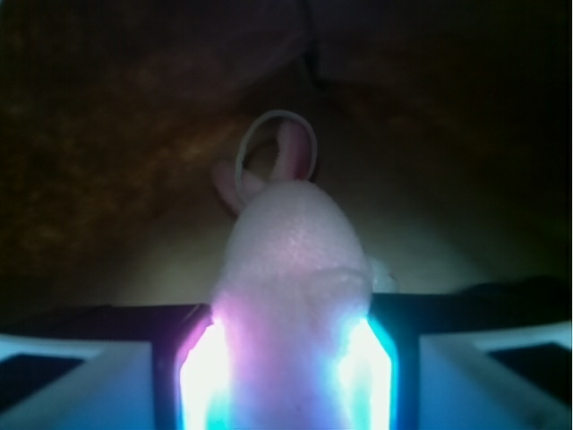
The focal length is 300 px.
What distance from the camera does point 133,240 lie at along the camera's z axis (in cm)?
10.8
